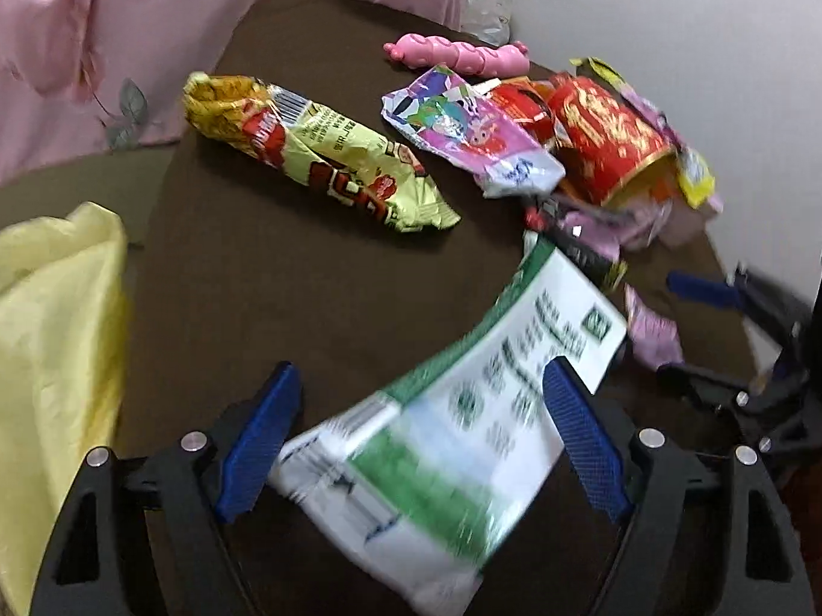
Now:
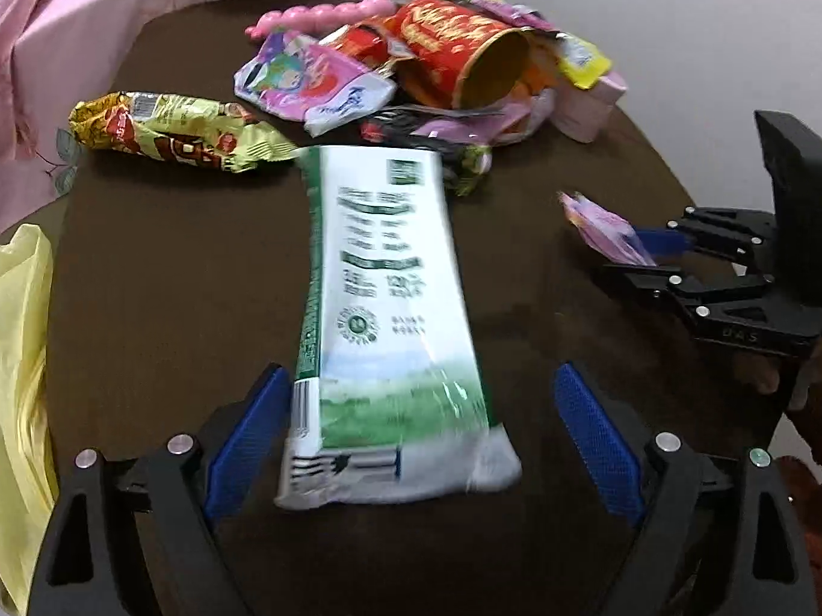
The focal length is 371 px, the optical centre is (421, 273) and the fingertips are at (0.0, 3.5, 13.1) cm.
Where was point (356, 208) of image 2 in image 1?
[542, 319]
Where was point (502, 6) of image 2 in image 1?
[649, 109]
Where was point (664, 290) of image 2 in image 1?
[726, 407]
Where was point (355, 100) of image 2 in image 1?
[523, 174]
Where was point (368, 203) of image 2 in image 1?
[553, 324]
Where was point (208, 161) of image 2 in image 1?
[372, 208]
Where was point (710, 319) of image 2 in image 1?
[770, 452]
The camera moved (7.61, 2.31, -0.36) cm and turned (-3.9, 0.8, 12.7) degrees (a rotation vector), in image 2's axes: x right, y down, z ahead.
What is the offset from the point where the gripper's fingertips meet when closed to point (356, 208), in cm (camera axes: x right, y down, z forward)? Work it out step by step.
Same point in image 1: (542, 319)
Lens distortion: small
Without the rotation = (542, 319) rotated by (3.9, -0.8, -12.7) degrees = (540, 267)
Parallax in x = 540 - 356 = 184 px
Pixels from centre = 540 - 421 = 119 px
Depth = (focal length * move right - pixels from centre * move ahead) / parallax = (371 * 7.61 - 119 * (-0.36)) / 184 = (2823.31 - (-42.84)) / 184 = 2866.15 / 184 = 15.6 cm
Right of the camera = (x - centre x) * depth / focal length = (356 - 421) * 15.6 / 371 = -2.7 cm
Down from the camera = (y - centre y) * depth / focal length = (208 - 273) * 15.6 / 371 = -2.7 cm
From the fingertips = (right, down, depth) - fingertips = (-2.7, -2.7, 15.6) - (0.0, 3.5, 13.1) = (-2.7, -6.2, 2.5) cm
Would the fingertips close on that exact spot? no
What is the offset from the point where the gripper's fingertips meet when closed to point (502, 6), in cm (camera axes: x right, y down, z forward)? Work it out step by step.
Same point in image 1: (649, 109)
Lens distortion: too large to triangulate
Estimated depth: about 21.8 cm
Right of the camera: about 6.1 cm
Down from the camera: about -19.8 cm
From the fingertips = (right, down, depth) - fingertips = (6.1, -19.8, 21.8) - (0.0, 3.5, 13.1) = (6.1, -23.3, 8.7) cm
Would the fingertips close on that exact spot? no
